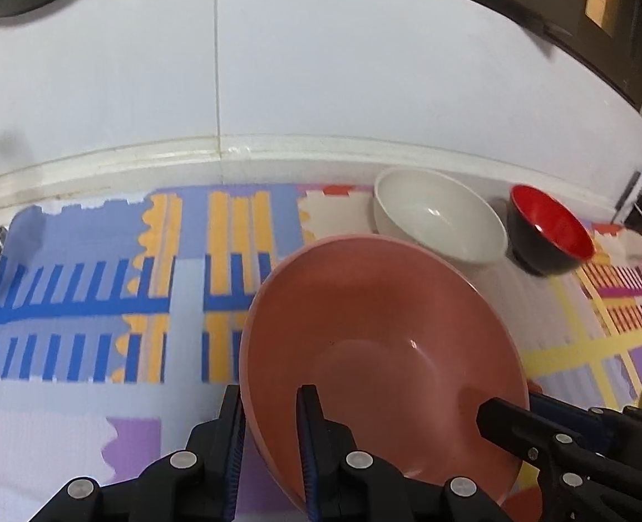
Prompt: hey which is further back, the colourful patterned mat near (79,320) or the white bowl near (440,222)
(A) the colourful patterned mat
(B) the white bowl
Response: B

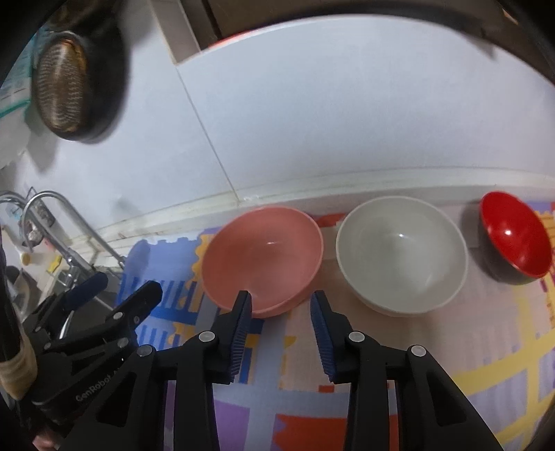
Prompt: hey which is further back, the pink bowl near (261,258) or the point at (360,101)
(A) the point at (360,101)
(B) the pink bowl near (261,258)
Response: B

